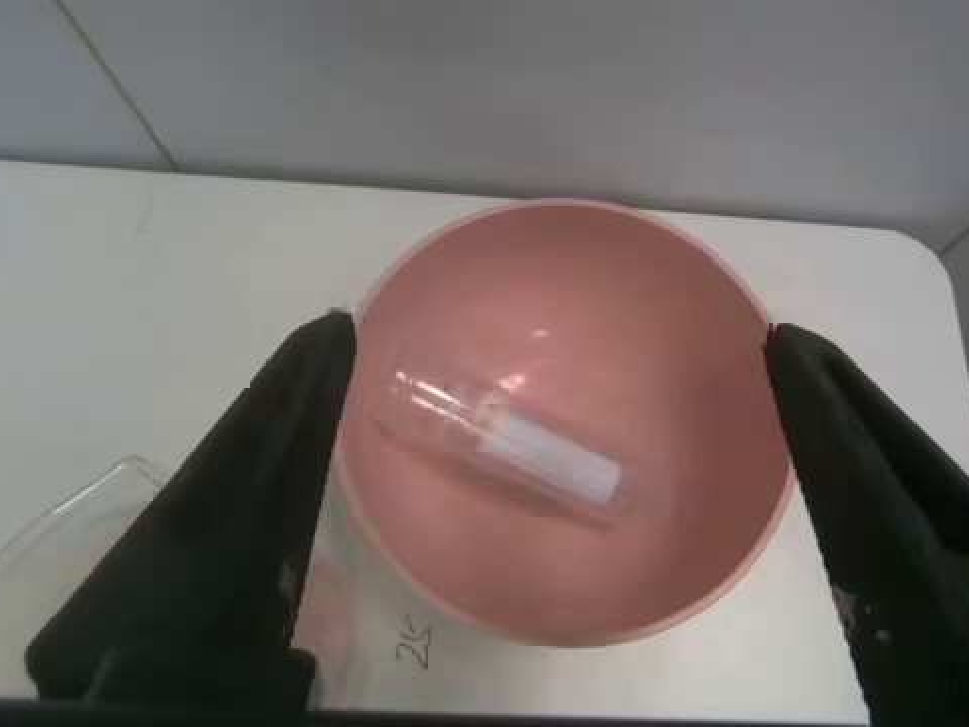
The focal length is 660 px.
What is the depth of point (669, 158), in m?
0.291
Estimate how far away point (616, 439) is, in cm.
26.5
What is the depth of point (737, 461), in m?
0.227
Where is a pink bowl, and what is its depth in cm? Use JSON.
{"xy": [582, 303], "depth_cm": 26.3}
